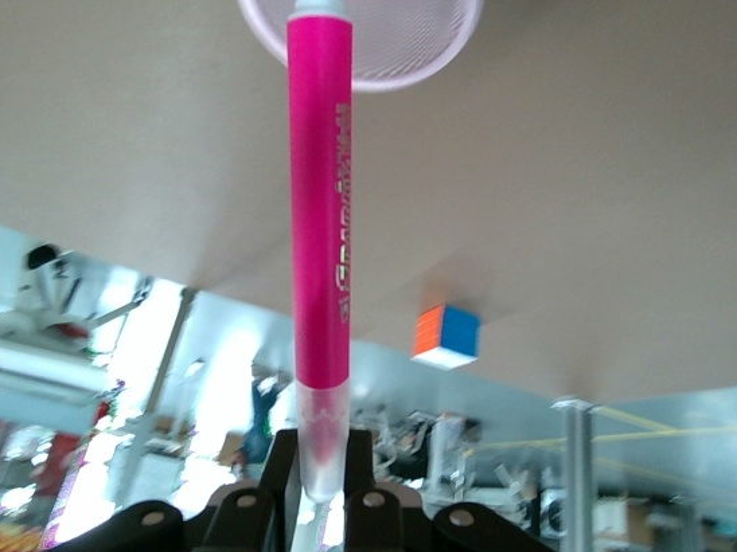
**Question:** I need to know which is nearer the camera, the point at 231,484 or the pale pink cup near 418,16.
**Answer:** the point at 231,484

**Question:** Which is at a greater distance from the camera, the point at 729,30 or the magenta marker near 322,192?
**Answer:** the point at 729,30

**Question:** Nearer to camera: the point at 596,247, or the point at 687,316?
**Answer:** the point at 596,247

**Question:** The point at 197,532 or the point at 487,94, farther from camera?
**Answer:** the point at 487,94

